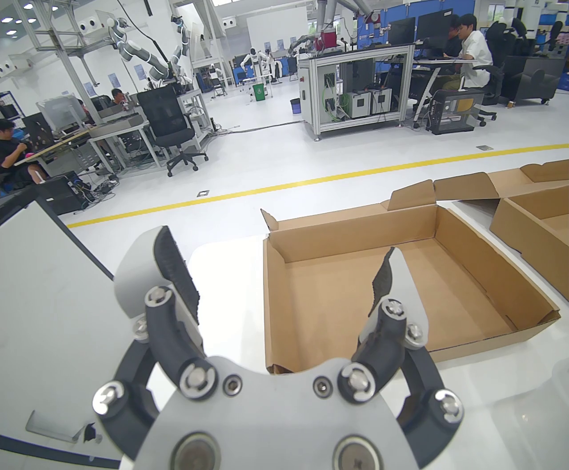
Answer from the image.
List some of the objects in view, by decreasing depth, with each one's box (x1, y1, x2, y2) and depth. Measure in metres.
- black office chair: [211, 78, 227, 99]; 6.284 m
- green trash bin: [253, 83, 265, 101]; 5.648 m
- blue bin: [290, 98, 301, 114]; 4.333 m
- black computer monitor: [91, 95, 112, 111]; 3.493 m
- black office chair: [138, 85, 208, 177]; 2.868 m
- black computer monitor: [388, 17, 416, 45]; 2.566 m
- black computer tower: [35, 172, 88, 215]; 2.453 m
- black computer tower: [429, 89, 484, 135]; 2.359 m
- black computer monitor: [417, 8, 453, 49]; 2.153 m
- open cardboard box: [263, 204, 559, 373]; 0.382 m

